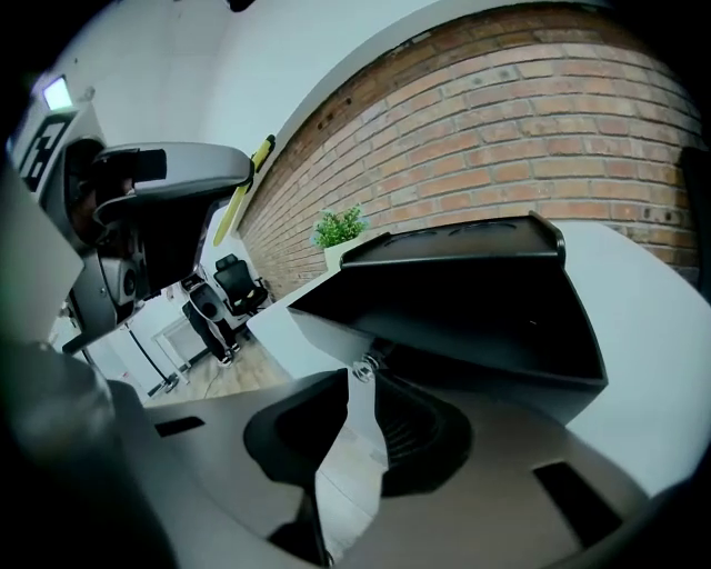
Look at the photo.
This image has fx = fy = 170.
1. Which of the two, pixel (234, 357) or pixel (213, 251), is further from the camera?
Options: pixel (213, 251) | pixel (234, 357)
pixel (213, 251)
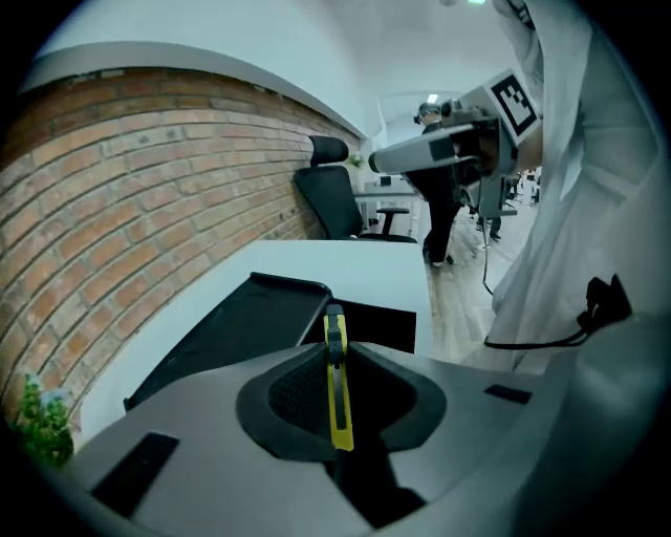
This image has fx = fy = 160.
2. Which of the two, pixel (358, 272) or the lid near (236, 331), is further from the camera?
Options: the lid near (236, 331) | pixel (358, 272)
pixel (358, 272)
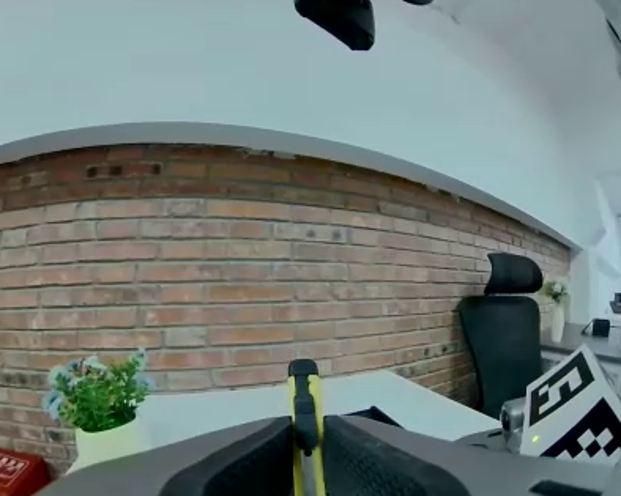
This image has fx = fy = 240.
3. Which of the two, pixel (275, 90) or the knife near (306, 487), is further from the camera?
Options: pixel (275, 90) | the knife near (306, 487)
pixel (275, 90)
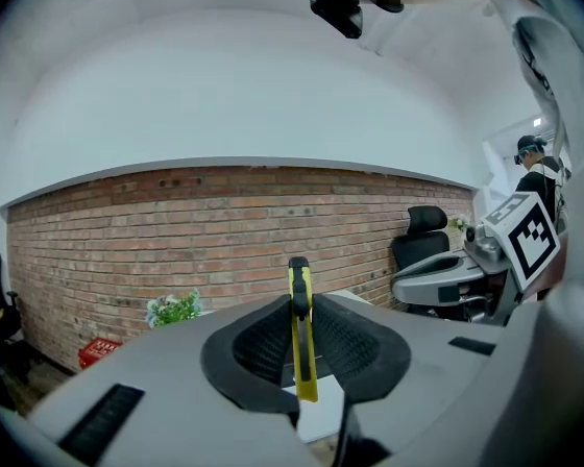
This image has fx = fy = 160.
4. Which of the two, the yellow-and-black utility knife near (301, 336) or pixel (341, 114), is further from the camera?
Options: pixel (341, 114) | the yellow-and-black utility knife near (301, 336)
pixel (341, 114)
